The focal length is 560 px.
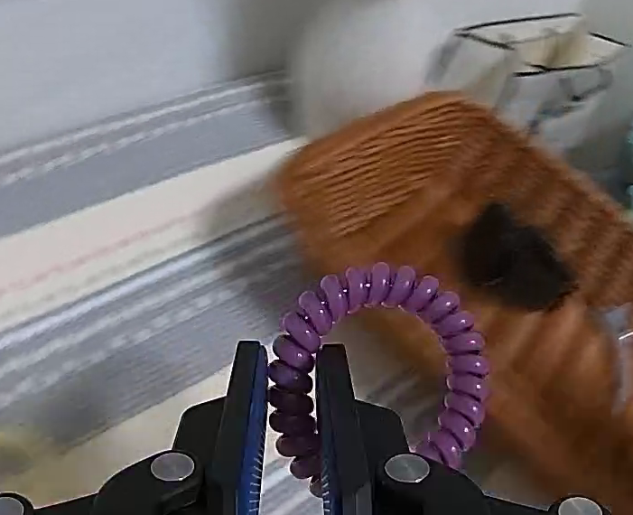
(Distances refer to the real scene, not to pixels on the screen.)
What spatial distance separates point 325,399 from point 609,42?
2.453 ft

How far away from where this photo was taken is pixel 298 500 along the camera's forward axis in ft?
0.763

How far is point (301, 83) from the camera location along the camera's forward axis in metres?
0.370

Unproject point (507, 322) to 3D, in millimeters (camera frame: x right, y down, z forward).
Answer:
(107, 37, 300)

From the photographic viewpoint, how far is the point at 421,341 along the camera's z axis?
0.263 meters

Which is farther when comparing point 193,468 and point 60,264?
point 60,264

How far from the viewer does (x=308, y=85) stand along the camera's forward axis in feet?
1.182

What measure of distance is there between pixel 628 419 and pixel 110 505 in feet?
0.987

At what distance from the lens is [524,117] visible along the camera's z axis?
0.563 m

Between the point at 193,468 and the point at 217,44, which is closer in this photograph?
the point at 193,468

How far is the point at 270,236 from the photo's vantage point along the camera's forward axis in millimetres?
330

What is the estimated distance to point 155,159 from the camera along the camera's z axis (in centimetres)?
33.8

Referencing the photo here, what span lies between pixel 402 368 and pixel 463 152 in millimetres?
166

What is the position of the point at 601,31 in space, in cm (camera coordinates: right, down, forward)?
(44.8, -34.0, 73.2)

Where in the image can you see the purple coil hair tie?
(451, 315)

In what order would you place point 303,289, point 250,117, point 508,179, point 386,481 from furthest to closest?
point 250,117
point 508,179
point 303,289
point 386,481

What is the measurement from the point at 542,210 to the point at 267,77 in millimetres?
230

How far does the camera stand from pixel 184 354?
267 millimetres
